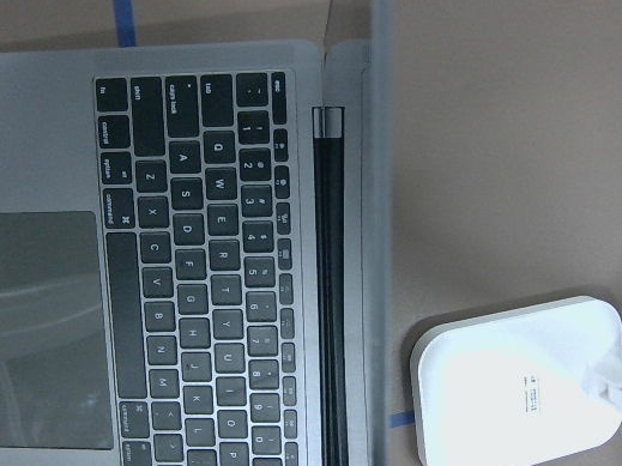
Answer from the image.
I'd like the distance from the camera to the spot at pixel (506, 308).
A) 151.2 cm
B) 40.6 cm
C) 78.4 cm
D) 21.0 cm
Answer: B)
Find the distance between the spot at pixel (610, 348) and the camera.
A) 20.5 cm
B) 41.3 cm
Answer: B)
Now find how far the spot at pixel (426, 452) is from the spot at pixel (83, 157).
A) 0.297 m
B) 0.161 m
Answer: A)
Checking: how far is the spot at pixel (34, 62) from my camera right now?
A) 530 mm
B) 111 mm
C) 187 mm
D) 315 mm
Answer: D)
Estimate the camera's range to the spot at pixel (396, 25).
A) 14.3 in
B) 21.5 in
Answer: A)
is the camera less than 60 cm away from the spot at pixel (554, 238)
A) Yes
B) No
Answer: A)
